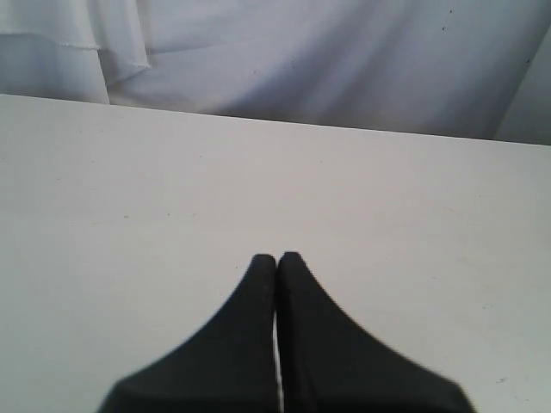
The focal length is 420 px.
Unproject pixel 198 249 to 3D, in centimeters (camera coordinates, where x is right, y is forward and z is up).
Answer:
(-7.2, 40.5, -5.9)

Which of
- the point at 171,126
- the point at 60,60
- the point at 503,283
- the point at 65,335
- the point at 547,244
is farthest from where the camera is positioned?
the point at 60,60

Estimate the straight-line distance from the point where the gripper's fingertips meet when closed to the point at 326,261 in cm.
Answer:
29.3

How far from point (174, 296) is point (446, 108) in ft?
2.395

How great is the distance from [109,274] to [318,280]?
18.4 cm

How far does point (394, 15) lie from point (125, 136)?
20.46 inches

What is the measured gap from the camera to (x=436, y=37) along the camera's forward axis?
79.7 cm

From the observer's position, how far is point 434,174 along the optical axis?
575mm

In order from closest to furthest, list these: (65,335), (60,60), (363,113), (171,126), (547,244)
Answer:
1. (65,335)
2. (547,244)
3. (171,126)
4. (60,60)
5. (363,113)

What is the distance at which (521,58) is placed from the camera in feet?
2.686

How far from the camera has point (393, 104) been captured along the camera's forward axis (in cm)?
87.1

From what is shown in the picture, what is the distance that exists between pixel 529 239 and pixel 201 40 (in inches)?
24.41

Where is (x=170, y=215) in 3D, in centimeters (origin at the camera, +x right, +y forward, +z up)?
(-11.0, 44.9, -3.0)

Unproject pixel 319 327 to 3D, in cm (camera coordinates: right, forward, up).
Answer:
(0.8, 7.7, -2.6)

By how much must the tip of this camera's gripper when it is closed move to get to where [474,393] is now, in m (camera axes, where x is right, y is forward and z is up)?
(0.139, 0.180, -0.113)

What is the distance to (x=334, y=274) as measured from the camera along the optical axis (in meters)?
0.390

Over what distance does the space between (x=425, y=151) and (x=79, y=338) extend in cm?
51.9

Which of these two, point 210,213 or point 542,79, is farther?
point 542,79

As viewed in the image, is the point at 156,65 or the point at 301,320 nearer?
the point at 301,320

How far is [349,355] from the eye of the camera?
0.218 ft

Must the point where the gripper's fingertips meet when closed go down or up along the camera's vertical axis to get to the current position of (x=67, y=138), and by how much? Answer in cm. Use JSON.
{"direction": "up", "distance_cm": 9.8}

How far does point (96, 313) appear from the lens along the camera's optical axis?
1.092 feet

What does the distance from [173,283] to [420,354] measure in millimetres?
206

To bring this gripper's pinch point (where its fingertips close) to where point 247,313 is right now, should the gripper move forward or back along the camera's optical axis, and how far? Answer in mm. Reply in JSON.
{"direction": "back", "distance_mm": 37}

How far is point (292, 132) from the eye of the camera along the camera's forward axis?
0.654 meters

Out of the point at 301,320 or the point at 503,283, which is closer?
the point at 301,320

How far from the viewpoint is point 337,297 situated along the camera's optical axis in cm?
36.7
